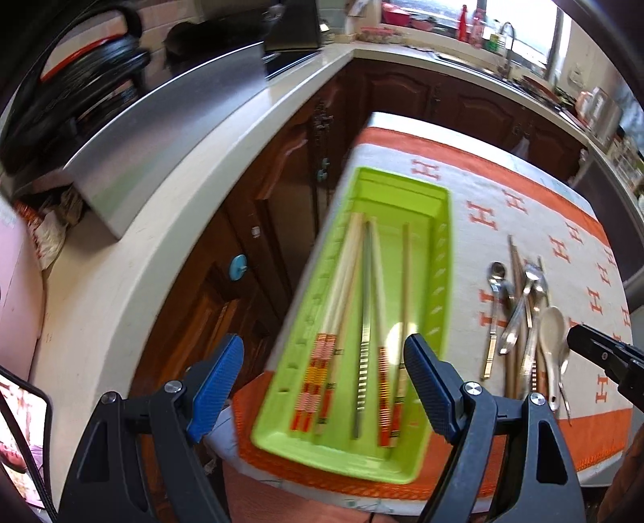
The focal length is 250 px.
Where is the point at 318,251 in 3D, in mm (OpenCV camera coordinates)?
(-2, -23, 271)

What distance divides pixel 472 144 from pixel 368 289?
44.1cm

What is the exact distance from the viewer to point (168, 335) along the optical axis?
22.0 centimetres

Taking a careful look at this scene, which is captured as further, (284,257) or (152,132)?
(284,257)

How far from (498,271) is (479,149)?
332mm

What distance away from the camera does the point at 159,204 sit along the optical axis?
18.4cm

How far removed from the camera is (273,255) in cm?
48.0

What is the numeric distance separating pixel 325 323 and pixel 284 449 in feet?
0.38

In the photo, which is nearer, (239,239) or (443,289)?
(443,289)

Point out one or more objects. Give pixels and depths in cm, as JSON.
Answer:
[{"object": "pale countertop", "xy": [168, 225], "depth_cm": 17.0}, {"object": "lime green tray", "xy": [441, 249], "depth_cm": 23.7}, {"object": "steel splash panel", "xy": [160, 137], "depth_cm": 17.7}]

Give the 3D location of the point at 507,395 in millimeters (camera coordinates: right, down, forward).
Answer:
(190, 124, 175)

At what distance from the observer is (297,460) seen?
13.0 centimetres

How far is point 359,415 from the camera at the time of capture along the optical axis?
18.1cm

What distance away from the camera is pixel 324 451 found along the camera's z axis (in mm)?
162

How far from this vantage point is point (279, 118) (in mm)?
298

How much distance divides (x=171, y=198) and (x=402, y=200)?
0.26 m

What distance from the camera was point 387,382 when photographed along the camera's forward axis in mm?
196

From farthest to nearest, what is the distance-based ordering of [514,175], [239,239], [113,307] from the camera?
[514,175], [239,239], [113,307]
